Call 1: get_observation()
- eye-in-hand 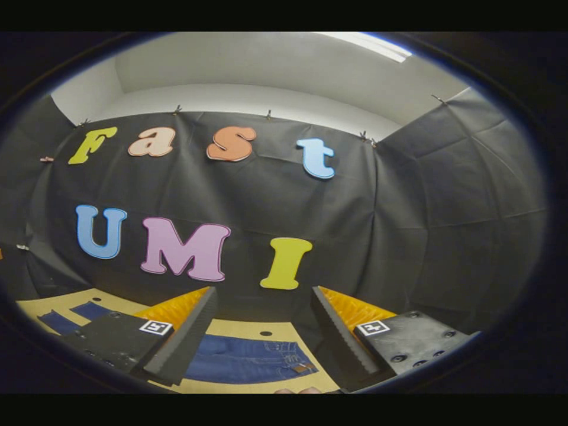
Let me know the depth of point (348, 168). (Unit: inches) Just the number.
33.8
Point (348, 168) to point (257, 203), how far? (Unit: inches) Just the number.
19.1
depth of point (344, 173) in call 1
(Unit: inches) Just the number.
33.4
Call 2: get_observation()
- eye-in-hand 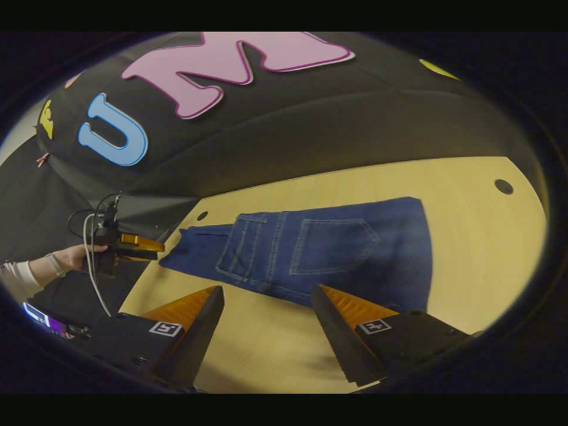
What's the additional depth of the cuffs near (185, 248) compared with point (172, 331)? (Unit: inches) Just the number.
16.7
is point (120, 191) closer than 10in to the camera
Nope
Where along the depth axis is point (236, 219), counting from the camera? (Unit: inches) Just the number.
13.6
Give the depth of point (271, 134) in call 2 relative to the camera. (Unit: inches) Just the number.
14.5
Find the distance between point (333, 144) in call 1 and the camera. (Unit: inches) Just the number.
34.0
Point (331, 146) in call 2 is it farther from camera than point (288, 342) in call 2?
Yep
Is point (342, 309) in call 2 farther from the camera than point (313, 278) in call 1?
Nope
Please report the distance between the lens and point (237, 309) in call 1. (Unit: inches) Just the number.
26.6
